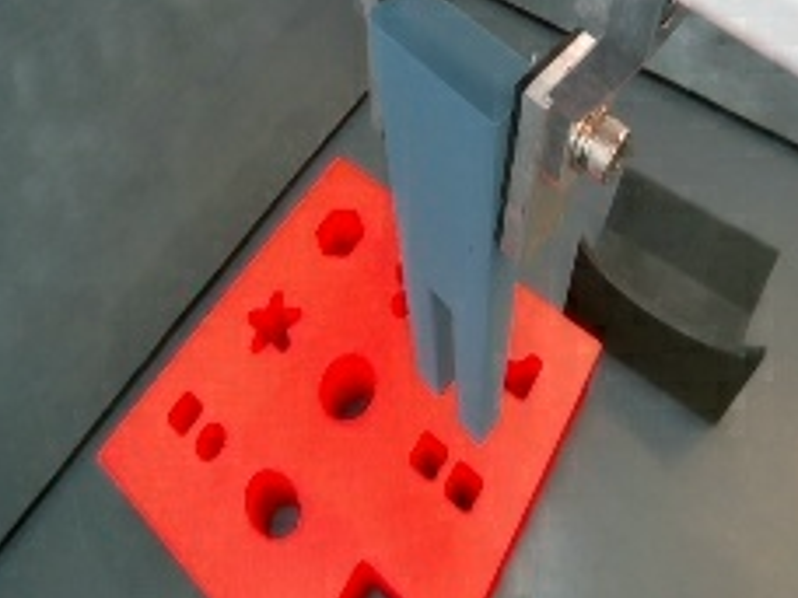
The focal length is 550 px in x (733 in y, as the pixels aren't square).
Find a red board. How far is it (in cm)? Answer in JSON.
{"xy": [292, 456], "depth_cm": 32.8}
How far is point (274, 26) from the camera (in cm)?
47.5
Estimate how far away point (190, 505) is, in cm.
31.8
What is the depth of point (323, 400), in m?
0.35
